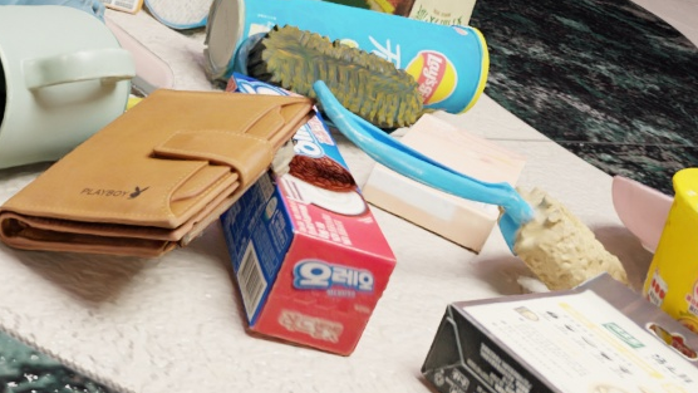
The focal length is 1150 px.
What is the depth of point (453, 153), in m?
0.773
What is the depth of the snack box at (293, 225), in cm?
61.5
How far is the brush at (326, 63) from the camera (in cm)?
80.3
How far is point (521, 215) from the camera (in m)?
0.610
